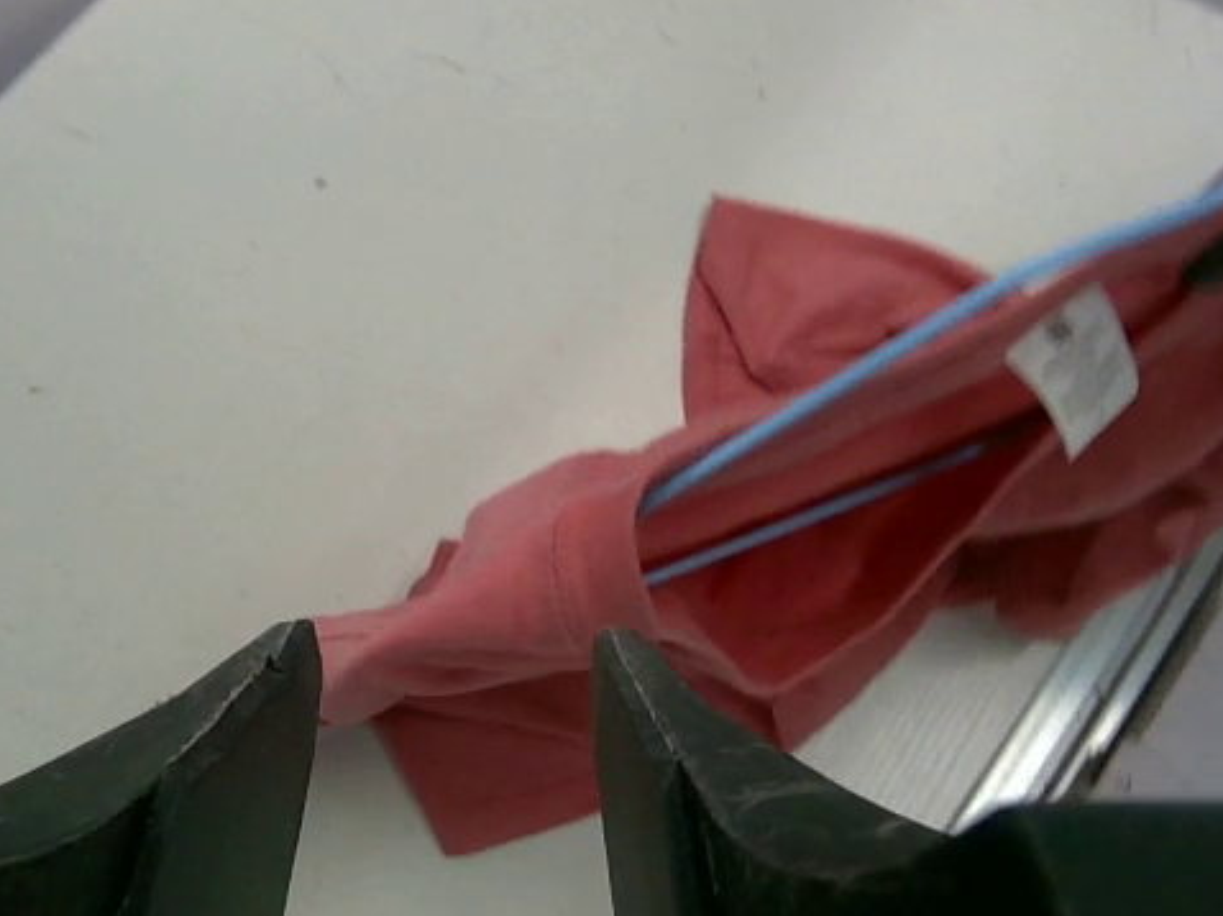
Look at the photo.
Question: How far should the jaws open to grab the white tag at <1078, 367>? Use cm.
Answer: 2.5 cm.

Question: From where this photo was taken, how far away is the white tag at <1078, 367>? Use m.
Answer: 0.227 m.

